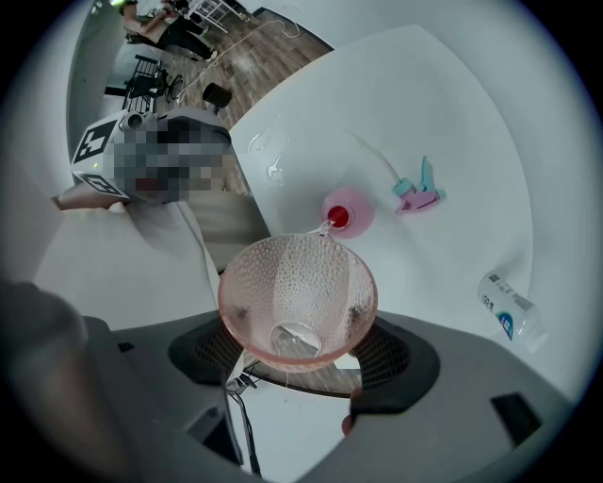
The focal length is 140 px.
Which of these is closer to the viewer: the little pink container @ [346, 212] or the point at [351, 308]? the point at [351, 308]
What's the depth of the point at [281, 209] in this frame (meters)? Somewhere near 0.327 m.
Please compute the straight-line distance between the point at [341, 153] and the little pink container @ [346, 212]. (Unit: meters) Roughly 0.187 m in a straight line.
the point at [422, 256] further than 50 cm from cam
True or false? False.
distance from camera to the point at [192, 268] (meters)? Estimated at 0.211 m.
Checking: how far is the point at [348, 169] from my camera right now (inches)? Approximately 9.7 in.
